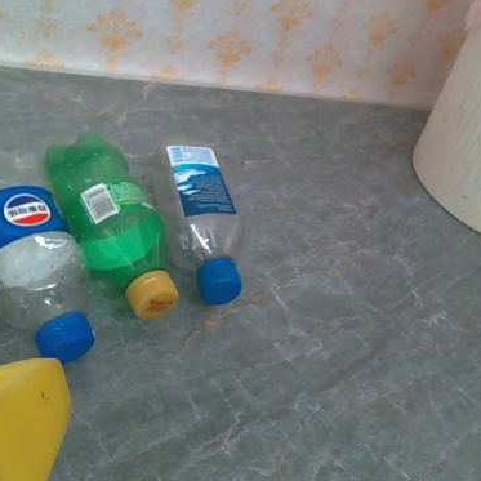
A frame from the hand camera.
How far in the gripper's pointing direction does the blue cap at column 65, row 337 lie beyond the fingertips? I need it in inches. ~6.2 inches
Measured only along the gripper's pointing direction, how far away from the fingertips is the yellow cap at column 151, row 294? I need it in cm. ~19.2 centimeters
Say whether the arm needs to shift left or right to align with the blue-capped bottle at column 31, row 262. Left
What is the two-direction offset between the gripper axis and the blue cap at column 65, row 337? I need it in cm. Left by 14.4 centimeters and down by 12.9 centimeters
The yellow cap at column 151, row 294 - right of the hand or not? No
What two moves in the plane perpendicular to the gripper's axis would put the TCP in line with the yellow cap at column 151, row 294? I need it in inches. Left by 4.1 inches and down by 4.9 inches
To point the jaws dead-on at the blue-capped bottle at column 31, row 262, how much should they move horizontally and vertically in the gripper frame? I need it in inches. Left by 6.7 inches and down by 3.8 inches
